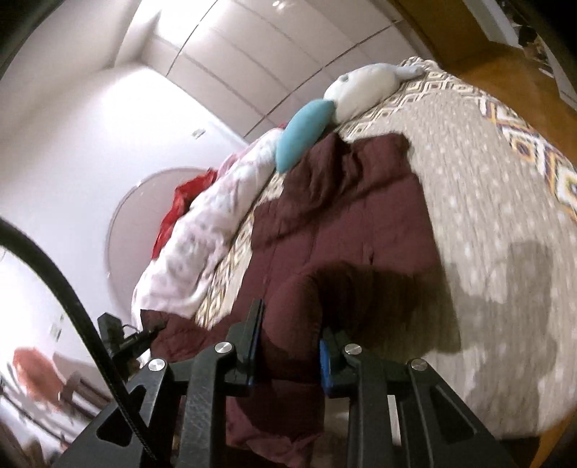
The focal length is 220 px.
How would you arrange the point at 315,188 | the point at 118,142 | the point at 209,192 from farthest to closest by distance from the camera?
the point at 118,142 > the point at 209,192 > the point at 315,188

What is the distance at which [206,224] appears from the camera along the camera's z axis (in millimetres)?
962

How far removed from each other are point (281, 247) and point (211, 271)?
51.6 cm

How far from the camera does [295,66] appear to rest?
1.57m

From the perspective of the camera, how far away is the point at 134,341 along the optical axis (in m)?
0.35

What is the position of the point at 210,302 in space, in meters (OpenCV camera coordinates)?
(-0.283, 0.206, 0.795)

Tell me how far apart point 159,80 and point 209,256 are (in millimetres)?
2509

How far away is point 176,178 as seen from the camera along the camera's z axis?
167.7cm

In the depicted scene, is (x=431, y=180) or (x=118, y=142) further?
(x=118, y=142)

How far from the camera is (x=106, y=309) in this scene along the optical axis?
1.08m

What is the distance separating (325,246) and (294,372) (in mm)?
358

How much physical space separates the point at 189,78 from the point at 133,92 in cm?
66.8

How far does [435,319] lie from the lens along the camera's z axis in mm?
212

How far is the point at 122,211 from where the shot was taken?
1304 millimetres

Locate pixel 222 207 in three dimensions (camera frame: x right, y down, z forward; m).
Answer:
(-0.296, -0.195, 1.012)

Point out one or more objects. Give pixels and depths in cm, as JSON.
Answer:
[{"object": "white plush pillow", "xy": [364, 86], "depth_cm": 69.1}]

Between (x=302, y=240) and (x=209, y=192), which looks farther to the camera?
(x=209, y=192)

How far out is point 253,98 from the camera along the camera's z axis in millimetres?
1953
